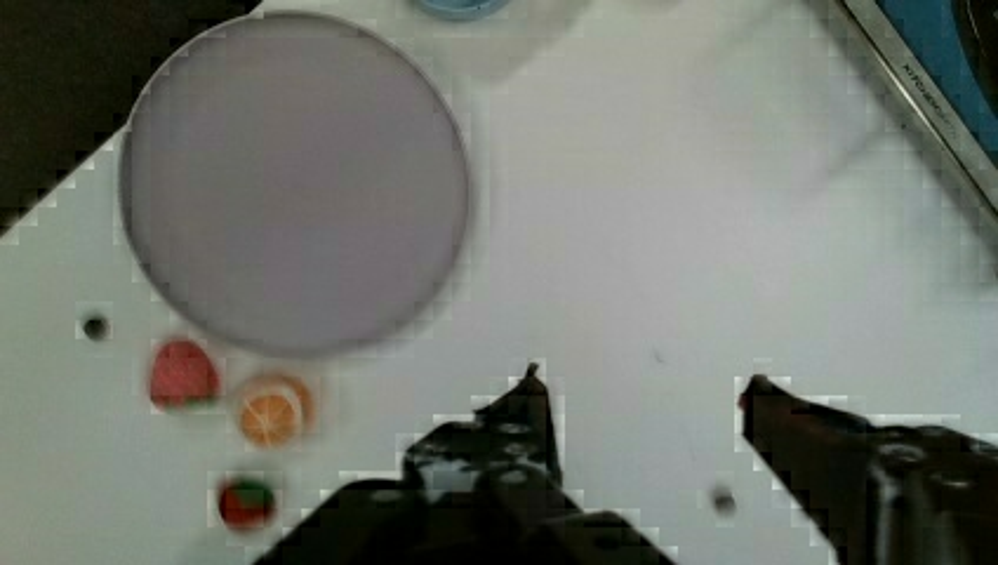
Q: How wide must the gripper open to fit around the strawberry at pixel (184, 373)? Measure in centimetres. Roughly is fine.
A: Somewhere near 5 cm.
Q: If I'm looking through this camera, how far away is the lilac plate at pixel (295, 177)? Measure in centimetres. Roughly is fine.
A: The lilac plate at pixel (295, 177) sits about 50 cm away.
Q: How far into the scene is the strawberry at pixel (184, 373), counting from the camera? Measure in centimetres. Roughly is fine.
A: The strawberry at pixel (184, 373) sits about 53 cm away.
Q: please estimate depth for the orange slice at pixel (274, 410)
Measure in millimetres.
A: Maybe 520 mm.
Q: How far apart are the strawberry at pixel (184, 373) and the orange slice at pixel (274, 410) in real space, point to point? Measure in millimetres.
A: Around 74 mm, point to point.
